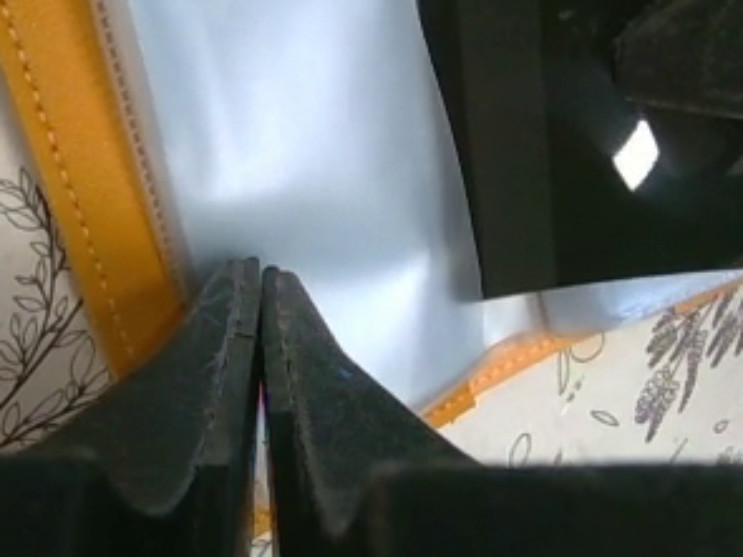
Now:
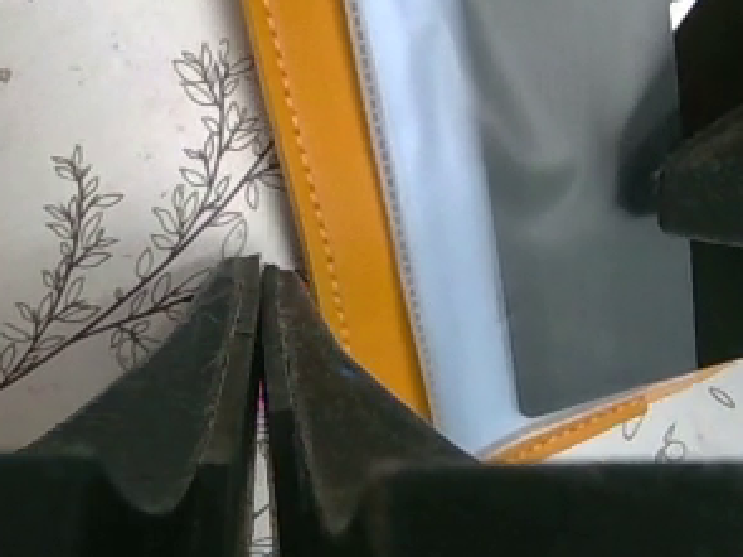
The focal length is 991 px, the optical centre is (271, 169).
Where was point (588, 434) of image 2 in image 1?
hidden
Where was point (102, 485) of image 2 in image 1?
on the gripper
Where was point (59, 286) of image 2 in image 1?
out of view
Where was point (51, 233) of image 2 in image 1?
out of view
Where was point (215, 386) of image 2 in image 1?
on the gripper
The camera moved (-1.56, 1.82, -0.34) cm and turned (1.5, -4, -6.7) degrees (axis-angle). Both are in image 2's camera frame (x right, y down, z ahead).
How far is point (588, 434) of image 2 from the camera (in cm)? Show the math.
Match in image 1: hidden, so can't triangulate
Estimated depth ~ 18.1 cm
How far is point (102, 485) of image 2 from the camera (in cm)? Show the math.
Match in image 1: it moves with the camera, so can't triangulate
Estimated depth ~ 3.5 cm
